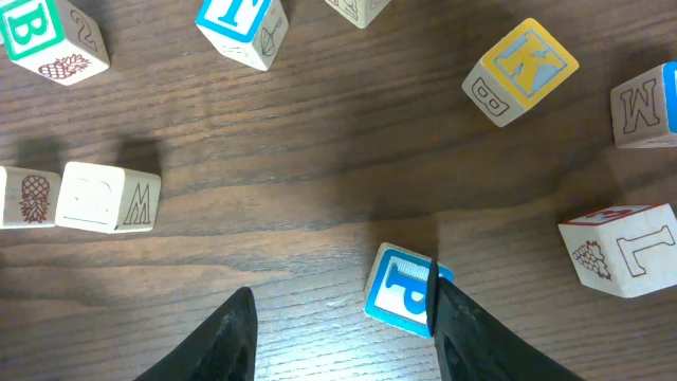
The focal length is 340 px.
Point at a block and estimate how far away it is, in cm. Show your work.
Location: (525, 67)
Edges: (494, 45), (540, 99)
Apparent span = √((540 - 494)² + (99 - 45)²) = 71 px
Real span ≈ 3.0 cm
Distance = focal length · real span / apparent span = 340 · 3.0 / 71 = 14.4 cm
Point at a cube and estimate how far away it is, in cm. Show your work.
Location: (109, 197)
Edges: (103, 232), (113, 166)
Apparent span = √((113 - 103)² + (232 - 166)²) = 67 px
Real span ≈ 3.0 cm
Distance = focal length · real span / apparent span = 340 · 3.0 / 67 = 15.2 cm
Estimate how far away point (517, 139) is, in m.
0.171
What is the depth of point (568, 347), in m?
0.161
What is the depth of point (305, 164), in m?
0.179
